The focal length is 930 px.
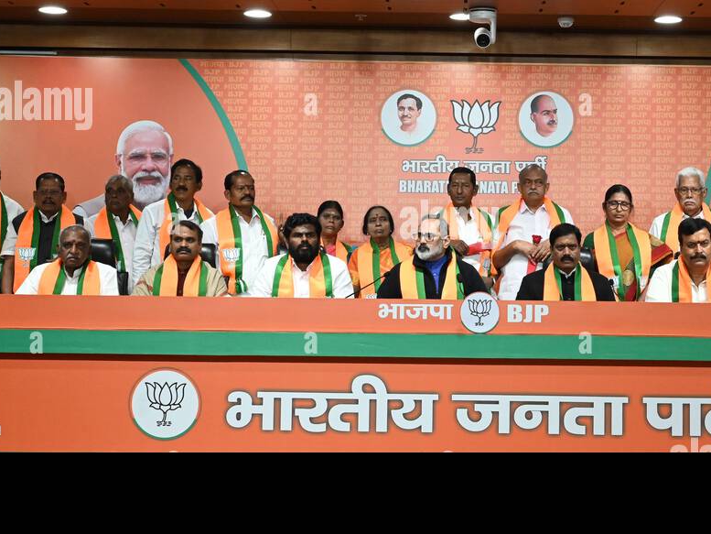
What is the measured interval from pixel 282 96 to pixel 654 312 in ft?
10.8

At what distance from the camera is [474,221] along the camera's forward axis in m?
6.01

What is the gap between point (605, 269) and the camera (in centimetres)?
561

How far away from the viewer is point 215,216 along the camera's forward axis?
612cm

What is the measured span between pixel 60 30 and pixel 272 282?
107 inches

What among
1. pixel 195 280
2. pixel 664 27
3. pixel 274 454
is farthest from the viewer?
pixel 664 27

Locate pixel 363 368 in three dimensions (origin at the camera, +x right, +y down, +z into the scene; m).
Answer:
(0.04, 0.43, 3.95)

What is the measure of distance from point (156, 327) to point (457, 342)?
4.16 feet

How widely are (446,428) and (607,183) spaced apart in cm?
284

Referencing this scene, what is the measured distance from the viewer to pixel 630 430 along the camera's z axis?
3.83 meters

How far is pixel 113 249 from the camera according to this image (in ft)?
20.1

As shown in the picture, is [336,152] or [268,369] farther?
[336,152]

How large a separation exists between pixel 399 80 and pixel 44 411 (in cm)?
329

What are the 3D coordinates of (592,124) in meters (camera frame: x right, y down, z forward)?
(1.59, -0.96, 6.11)

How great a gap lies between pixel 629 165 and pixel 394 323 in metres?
2.86

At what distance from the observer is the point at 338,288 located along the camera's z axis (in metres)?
4.79

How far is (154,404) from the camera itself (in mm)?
4001

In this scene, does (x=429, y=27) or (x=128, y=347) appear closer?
(x=128, y=347)

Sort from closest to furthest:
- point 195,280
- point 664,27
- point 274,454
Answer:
point 274,454 < point 195,280 < point 664,27

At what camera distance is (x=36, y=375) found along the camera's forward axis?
13.3 ft

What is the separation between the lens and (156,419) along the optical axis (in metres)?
3.99

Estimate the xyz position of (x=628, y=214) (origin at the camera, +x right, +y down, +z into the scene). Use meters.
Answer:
(1.71, -0.33, 5.69)

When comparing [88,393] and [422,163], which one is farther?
[422,163]
